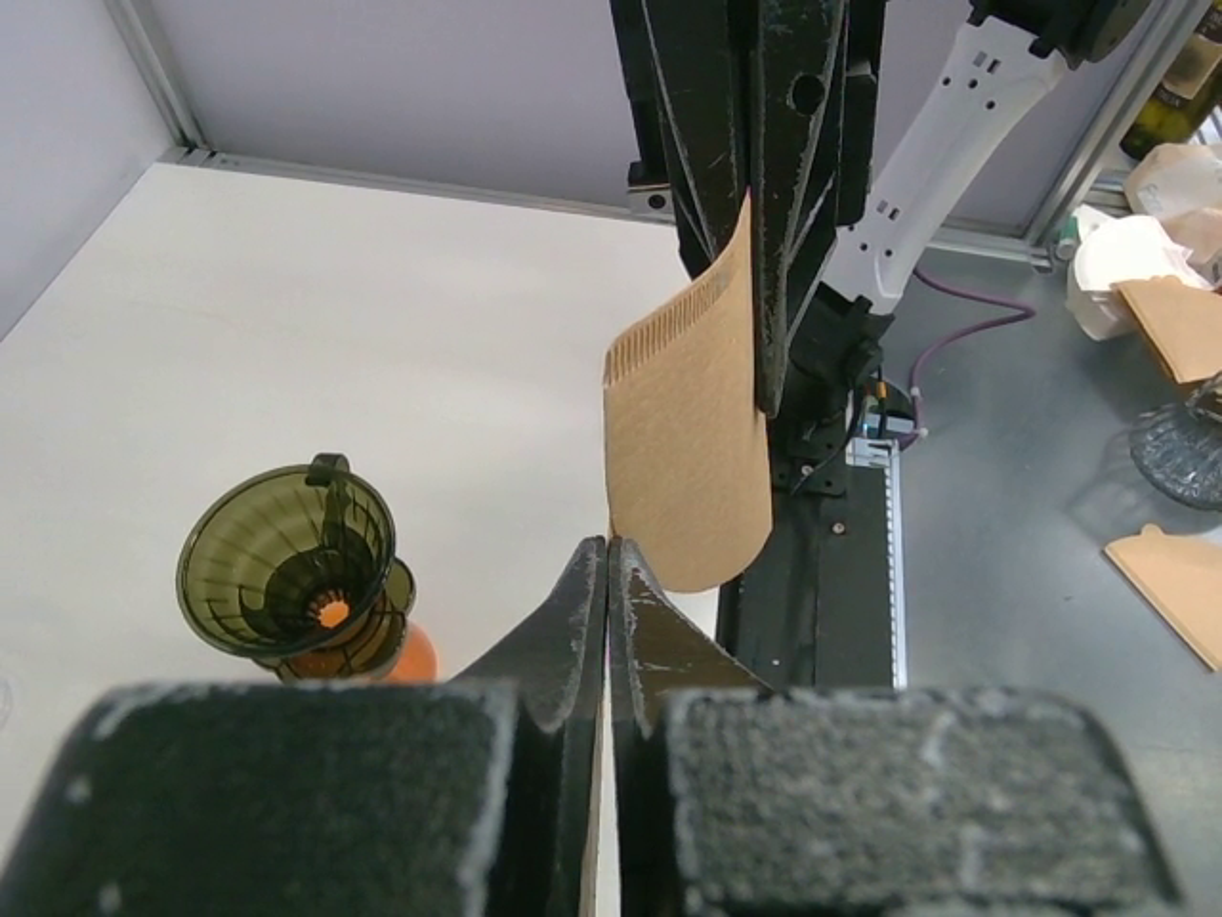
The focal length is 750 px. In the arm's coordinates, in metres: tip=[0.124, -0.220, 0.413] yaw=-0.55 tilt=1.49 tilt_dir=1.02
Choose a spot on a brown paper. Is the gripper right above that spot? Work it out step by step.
Brown paper: at (690, 491)
Where the gripper would land: (603, 848)
Error right in the picture ≈ 0.019 m
Error up in the picture ≈ 0.020 m
Picture right, in the arm's axes = (cos(yaw), sin(yaw)) = (cos(-0.55), sin(-0.55)) = (0.853, -0.523)
Picture up, in the arm's axes = (-sin(yaw), cos(yaw)) = (0.523, 0.853)
Move = error right × picture right + error up × picture up = 0.019 × (0.853, -0.523) + 0.020 × (0.523, 0.853) = (0.027, 0.007) m
New position = tip + move = (0.124, -0.220) + (0.027, 0.007) = (0.151, -0.213) m
Length of the move = √(0.027² + 0.007²) = 0.028 m
Lined up (within 0.02 m)? 0.028 ≥ 0.02, so no
